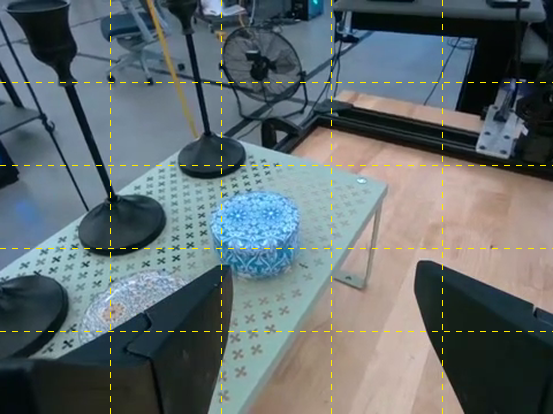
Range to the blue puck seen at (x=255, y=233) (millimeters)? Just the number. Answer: 245
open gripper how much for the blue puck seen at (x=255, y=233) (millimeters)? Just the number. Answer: 58
